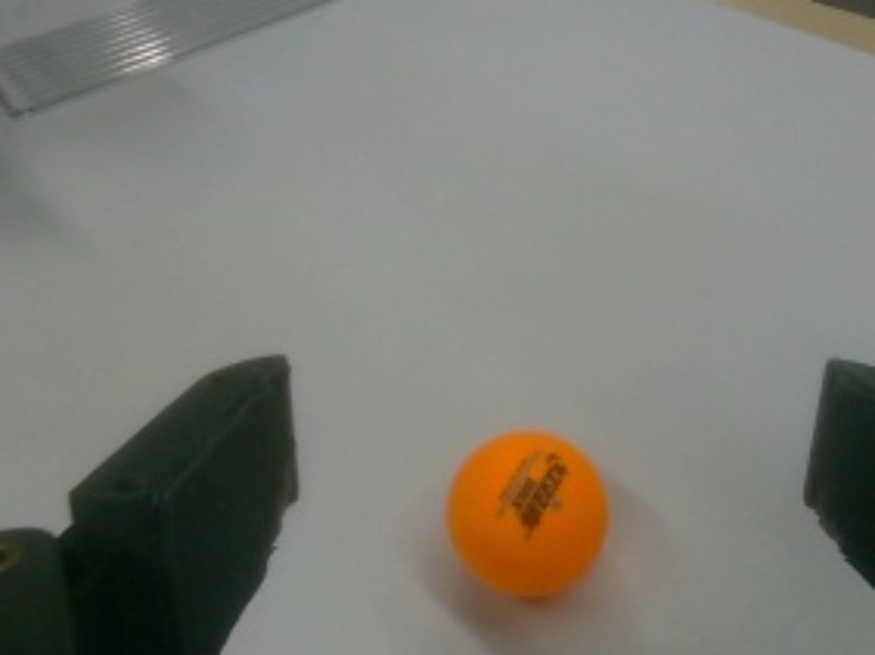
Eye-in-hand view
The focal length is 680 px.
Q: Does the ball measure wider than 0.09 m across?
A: No
